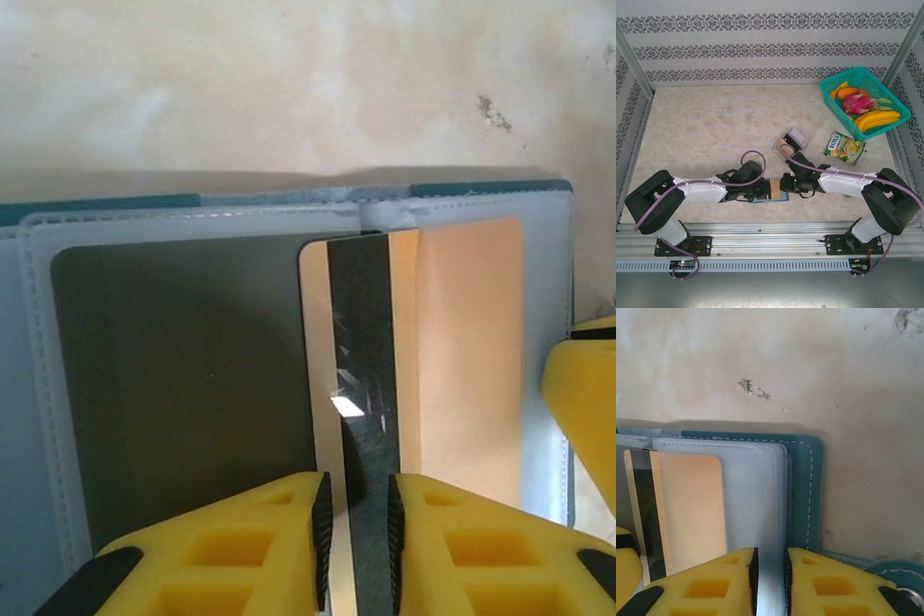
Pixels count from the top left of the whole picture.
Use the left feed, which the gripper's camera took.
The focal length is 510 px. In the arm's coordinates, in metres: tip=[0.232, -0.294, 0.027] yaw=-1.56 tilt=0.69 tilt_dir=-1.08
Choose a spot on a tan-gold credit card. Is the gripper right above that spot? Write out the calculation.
Tan-gold credit card: pixel (467, 347)
Where the gripper would land: (347, 487)
Error right in the picture ≈ 0.033 m
Error up in the picture ≈ 0.024 m
Picture right, in the arm's axes = (cos(yaw), sin(yaw)) = (cos(-1.56), sin(-1.56)) = (0.011, -1.000)
Picture up, in the arm's axes = (-sin(yaw), cos(yaw)) = (1.000, 0.011)
Move = error right · picture right + error up · picture up = 0.033 · (0.011, -1.000) + 0.024 · (1.000, 0.011) = (0.024, -0.033) m
Goal = tip + move = (0.232, -0.294) + (0.024, -0.033) = (0.256, -0.327) m
Distance to move = √(0.024² + (-0.033)²) = 0.041 m
Lined up (within 0.02 m)? 0.041 ≥ 0.02, so no
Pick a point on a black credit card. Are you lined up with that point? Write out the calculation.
Black credit card: pixel (172, 373)
Where the gripper would land: (347, 487)
Error right in the picture ≈ -0.030 m
Error up in the picture ≈ 0.026 m
Picture right, in the arm's axes = (cos(yaw), sin(yaw)) = (cos(-1.56), sin(-1.56)) = (0.011, -1.000)
Picture up, in the arm's axes = (-sin(yaw), cos(yaw)) = (1.000, 0.011)
Move = error right · picture right + error up · picture up = -0.030 · (0.011, -1.000) + 0.026 · (1.000, 0.011) = (0.026, 0.030) m
Goal = tip + move = (0.232, -0.294) + (0.026, 0.030) = (0.258, -0.264) m
Distance to move = √(0.026² + 0.030²) = 0.040 m
Lined up (within 0.02 m)? 0.040 ≥ 0.02, so no
